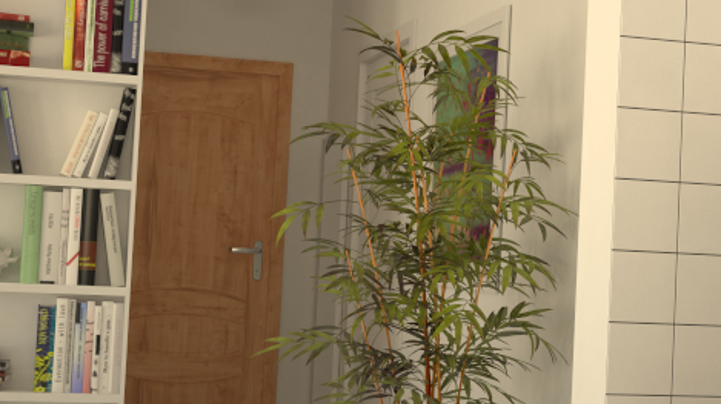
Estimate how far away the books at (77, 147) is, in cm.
462.3
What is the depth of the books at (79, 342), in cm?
459.8
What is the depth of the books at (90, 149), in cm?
463.9
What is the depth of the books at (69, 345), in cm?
463.0
